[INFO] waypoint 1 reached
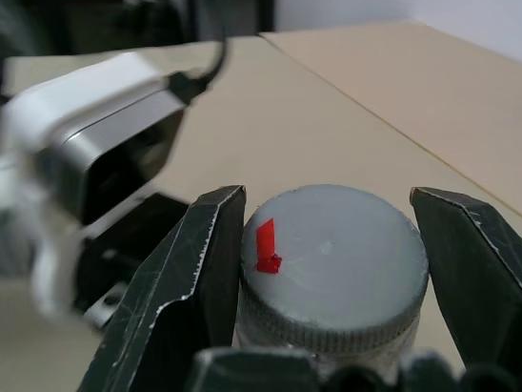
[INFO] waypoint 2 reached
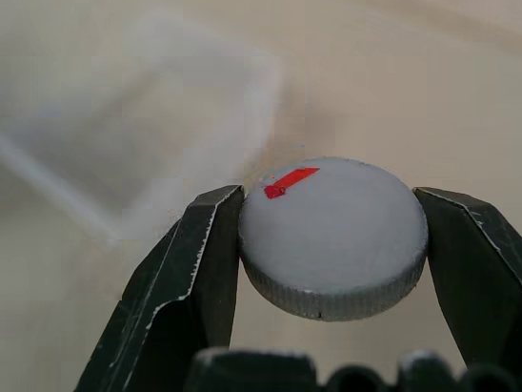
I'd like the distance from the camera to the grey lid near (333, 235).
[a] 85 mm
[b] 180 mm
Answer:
[a]
